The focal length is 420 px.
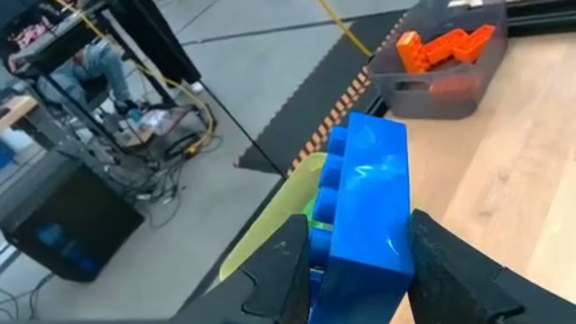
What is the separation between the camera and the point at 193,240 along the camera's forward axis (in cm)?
206.0

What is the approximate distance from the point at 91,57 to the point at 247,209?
4.662 ft

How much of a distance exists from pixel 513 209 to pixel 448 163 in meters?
0.101

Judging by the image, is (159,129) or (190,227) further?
(159,129)

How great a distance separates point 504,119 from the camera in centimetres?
48.3

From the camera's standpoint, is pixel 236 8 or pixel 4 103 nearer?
pixel 4 103

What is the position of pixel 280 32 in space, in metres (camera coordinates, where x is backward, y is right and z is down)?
(-3.668, -0.056, -1.122)

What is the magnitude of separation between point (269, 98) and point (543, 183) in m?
2.481

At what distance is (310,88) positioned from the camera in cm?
264.3

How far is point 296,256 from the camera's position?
80mm

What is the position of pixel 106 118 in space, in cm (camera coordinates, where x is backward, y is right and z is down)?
(-279.9, -117.3, -28.4)

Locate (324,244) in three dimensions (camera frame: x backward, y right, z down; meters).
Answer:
(-0.093, 0.008, 0.019)

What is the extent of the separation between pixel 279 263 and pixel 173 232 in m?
2.214

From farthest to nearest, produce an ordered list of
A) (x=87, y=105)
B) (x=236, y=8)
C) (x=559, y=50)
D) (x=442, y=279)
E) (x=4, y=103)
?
1. (x=236, y=8)
2. (x=87, y=105)
3. (x=4, y=103)
4. (x=559, y=50)
5. (x=442, y=279)

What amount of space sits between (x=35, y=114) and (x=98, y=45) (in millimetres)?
581

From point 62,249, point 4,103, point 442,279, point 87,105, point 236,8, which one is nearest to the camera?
point 442,279

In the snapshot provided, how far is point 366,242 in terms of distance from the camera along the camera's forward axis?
9.4 centimetres

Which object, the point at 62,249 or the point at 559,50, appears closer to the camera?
the point at 559,50

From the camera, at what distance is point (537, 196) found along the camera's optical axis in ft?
1.273

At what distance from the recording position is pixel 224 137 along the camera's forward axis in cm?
269.6

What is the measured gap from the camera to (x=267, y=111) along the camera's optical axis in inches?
105.12

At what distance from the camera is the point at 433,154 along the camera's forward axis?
1.645 ft

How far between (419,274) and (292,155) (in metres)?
2.120
